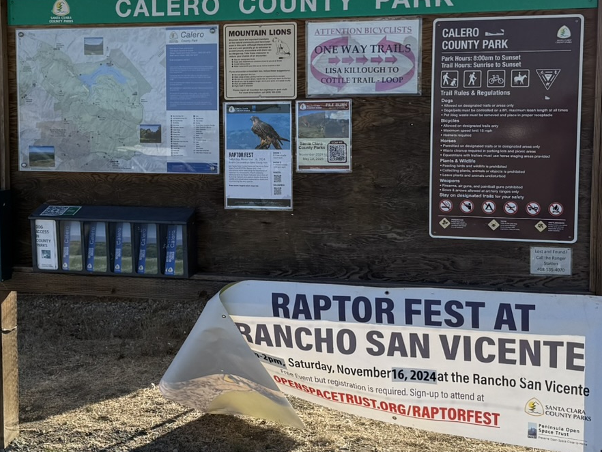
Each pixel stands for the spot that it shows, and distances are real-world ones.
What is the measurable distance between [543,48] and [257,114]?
132 centimetres

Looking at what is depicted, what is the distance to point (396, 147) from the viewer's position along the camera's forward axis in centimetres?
458

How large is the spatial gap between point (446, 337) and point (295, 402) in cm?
189

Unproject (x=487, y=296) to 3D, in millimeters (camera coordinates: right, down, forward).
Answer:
(810, 306, 4439)

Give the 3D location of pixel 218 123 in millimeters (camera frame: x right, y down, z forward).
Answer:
(-398, -495, 4755)

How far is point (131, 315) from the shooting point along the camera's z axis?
26.1ft

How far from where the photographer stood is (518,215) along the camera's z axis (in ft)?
14.7

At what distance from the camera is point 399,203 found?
4.62 m

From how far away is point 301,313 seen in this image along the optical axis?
4.69m

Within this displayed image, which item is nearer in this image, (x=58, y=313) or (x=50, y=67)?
(x=50, y=67)

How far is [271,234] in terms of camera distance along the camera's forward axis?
15.7 feet

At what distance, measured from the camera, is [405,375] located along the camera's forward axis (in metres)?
4.58

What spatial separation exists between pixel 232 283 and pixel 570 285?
1.53 meters

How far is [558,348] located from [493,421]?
437 millimetres

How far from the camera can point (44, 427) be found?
5.43 m

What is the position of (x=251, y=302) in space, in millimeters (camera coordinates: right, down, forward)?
(-238, 360, 4730)

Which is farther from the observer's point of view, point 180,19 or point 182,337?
point 182,337

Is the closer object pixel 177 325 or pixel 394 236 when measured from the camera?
pixel 394 236

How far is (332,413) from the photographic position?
5.86 metres

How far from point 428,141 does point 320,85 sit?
0.56 meters

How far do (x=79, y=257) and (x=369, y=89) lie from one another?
5.36 ft
